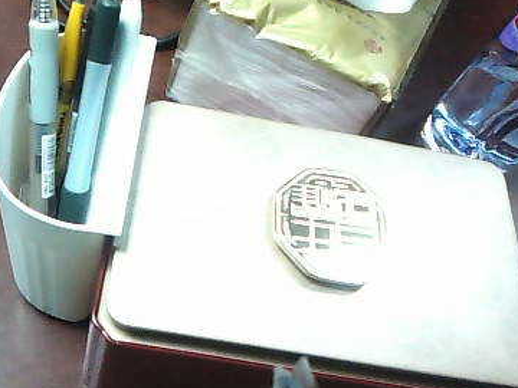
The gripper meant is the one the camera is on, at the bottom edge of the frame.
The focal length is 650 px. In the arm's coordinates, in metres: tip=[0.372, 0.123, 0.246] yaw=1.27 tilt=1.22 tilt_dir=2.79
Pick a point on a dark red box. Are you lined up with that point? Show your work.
Dark red box: pixel (324, 268)
Where the gripper would land if lowered straight down: below the image
Offset right in the image ~ 0.070 m
Offset up in the image ~ 0.074 m
Image right, in the arm's axes = (cos(yaw), sin(yaw)) = (cos(1.27), sin(1.27)) = (0.296, 0.955)
Image up, in the arm's axes = (-sin(yaw), cos(yaw)) = (-0.955, 0.296)
Move = offset right * image right + offset up * image up = 0.070 * (0.296, 0.955) + 0.074 * (-0.955, 0.296) = (-0.050, 0.089) m
Target = tip + move = (0.372, 0.123) + (-0.050, 0.089) = (0.322, 0.212) m
Length of the move = sqrt((-0.050)**2 + 0.089**2) = 0.102 m
Lined up (within 0.02 m)? 0.102 >= 0.02, so no
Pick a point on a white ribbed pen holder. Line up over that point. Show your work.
White ribbed pen holder: pixel (51, 223)
Where the gripper would land if lowered straight down: below the image
Offset right in the image ~ -0.025 m
Offset up in the image ~ 0.078 m
Image right, in the arm's axes = (cos(yaw), sin(yaw)) = (cos(1.27), sin(1.27)) = (0.296, 0.955)
Image up, in the arm's axes = (-sin(yaw), cos(yaw)) = (-0.955, 0.296)
Move = offset right * image right + offset up * image up = -0.025 * (0.296, 0.955) + 0.078 * (-0.955, 0.296) = (-0.082, -0.001) m
Target = tip + move = (0.372, 0.123) + (-0.082, -0.001) = (0.290, 0.122) m
Length of the move = sqrt((-0.082)**2 + (-0.001)**2) = 0.082 m
Lined up before moving (within 0.02 m)? 0.082 >= 0.02, so no
